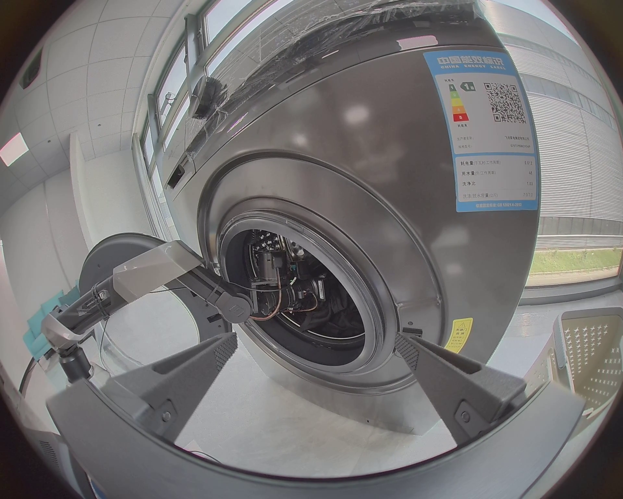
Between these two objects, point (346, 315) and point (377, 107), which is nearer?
point (377, 107)

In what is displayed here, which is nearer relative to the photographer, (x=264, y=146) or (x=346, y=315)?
(x=264, y=146)

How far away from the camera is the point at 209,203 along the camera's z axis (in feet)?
0.796

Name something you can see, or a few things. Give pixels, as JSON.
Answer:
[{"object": "basket", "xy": [584, 351]}]

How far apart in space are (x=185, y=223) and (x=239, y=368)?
678mm

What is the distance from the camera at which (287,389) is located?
0.513m

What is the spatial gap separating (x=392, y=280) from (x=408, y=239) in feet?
0.140

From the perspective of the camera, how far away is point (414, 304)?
13.8 cm

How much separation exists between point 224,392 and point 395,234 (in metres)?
0.847

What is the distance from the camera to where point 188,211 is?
0.297 meters

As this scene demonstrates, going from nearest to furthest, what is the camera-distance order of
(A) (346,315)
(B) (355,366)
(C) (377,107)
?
1. (C) (377,107)
2. (B) (355,366)
3. (A) (346,315)

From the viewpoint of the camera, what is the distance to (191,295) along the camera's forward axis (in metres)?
0.316

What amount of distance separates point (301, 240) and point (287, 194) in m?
0.048

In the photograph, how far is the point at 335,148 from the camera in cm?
11.4

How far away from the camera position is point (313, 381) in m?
0.340

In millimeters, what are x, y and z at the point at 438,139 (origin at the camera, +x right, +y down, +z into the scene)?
(78, -68, 78)

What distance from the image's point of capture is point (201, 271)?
24.5 cm

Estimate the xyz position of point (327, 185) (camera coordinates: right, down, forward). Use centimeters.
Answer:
(1.3, -5.2, 13.3)
